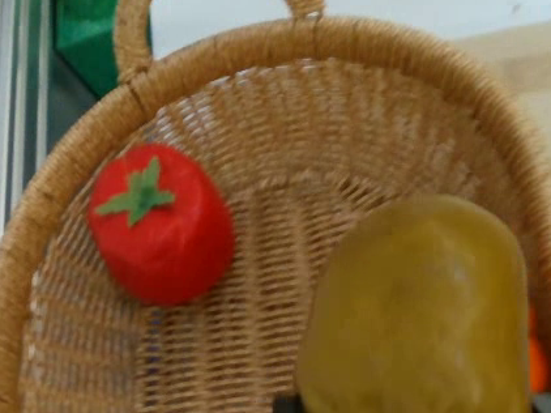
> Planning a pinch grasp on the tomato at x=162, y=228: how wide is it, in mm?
63 mm
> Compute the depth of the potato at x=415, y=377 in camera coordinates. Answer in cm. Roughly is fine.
16 cm
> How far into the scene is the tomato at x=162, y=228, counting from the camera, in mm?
365 mm
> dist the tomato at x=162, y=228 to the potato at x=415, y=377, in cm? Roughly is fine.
23 cm
